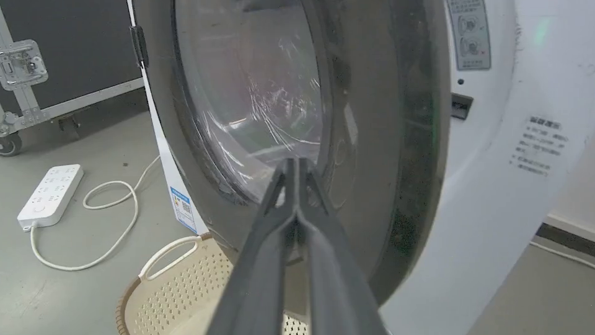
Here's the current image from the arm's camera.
(1) Locate the washer and estimate the distance from the camera (millimeters).
Solution: [512, 189], 263 mm
